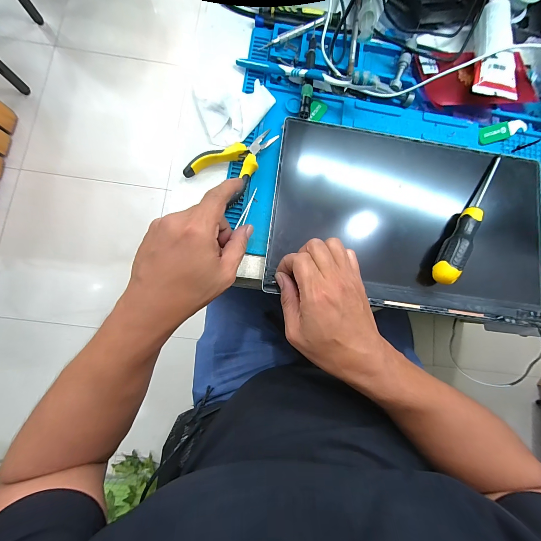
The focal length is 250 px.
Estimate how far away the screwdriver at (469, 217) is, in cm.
29.9
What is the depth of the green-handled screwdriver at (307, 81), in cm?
32.7
